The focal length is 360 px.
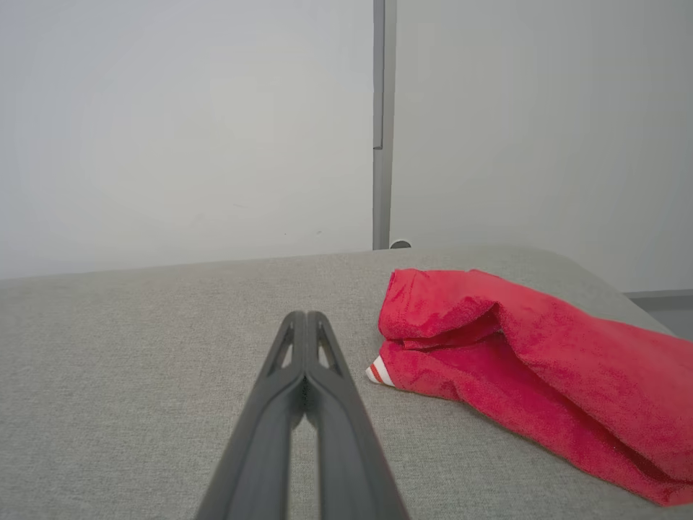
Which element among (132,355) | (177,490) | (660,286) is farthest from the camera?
(660,286)

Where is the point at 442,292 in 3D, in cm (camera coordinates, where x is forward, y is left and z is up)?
(25.4, -6.4, -2.2)

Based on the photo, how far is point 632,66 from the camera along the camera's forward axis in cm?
55.0

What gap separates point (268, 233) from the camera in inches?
23.32

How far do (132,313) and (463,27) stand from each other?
555 mm

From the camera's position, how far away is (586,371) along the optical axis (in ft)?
0.635

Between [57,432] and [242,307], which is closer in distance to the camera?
[57,432]

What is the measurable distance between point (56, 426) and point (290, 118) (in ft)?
1.518

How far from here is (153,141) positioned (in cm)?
50.5

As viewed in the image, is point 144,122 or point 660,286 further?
point 660,286

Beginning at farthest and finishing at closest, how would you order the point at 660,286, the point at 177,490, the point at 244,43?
1. the point at 660,286
2. the point at 244,43
3. the point at 177,490

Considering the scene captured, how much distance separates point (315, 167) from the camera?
56.1 centimetres

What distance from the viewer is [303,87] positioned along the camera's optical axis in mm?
509

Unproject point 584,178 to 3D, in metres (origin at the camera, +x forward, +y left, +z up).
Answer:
(0.628, -0.387, 0.133)

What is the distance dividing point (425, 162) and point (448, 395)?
1.424ft

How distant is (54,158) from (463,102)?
24.73 inches

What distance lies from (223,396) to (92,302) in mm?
226

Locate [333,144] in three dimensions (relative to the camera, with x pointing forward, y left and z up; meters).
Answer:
(0.551, 0.022, 0.179)

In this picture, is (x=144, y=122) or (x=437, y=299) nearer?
(x=437, y=299)

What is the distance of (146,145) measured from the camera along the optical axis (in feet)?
1.657

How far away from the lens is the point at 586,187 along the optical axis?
63.6 centimetres

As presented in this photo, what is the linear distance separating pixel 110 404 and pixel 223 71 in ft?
1.463

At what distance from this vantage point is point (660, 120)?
1.942 feet
